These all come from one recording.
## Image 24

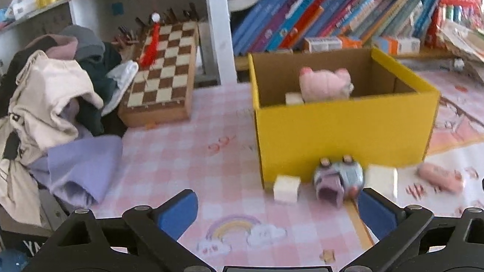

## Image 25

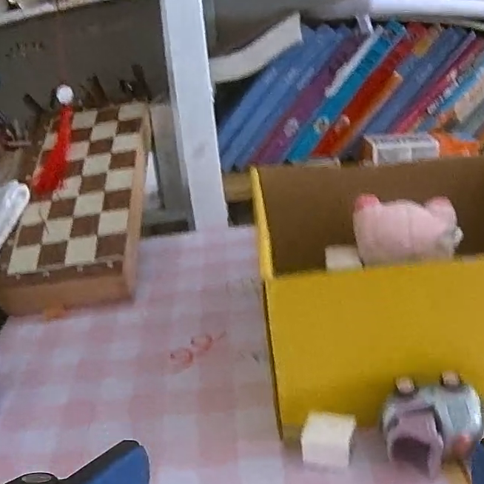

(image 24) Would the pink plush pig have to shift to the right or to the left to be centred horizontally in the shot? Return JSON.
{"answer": "left"}
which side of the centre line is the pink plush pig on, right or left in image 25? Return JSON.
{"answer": "right"}
